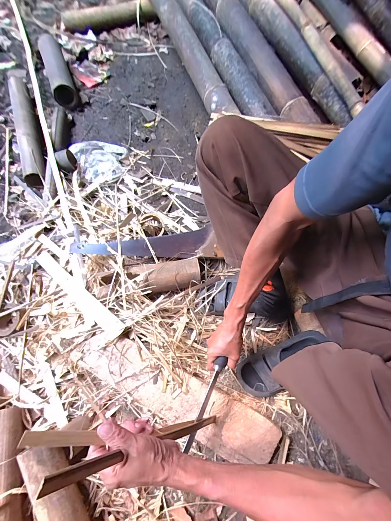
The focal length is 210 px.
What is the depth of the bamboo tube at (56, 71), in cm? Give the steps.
Opposite edges: (44, 33), (70, 110)
Actual size ≈ 32.6 cm
Apparent size = √((70 - 44)² + (110 - 33)²) = 81 px
Distance from the camera = focal length × actual size / apparent size = 210 × 32.6 / 81 = 84.5 cm
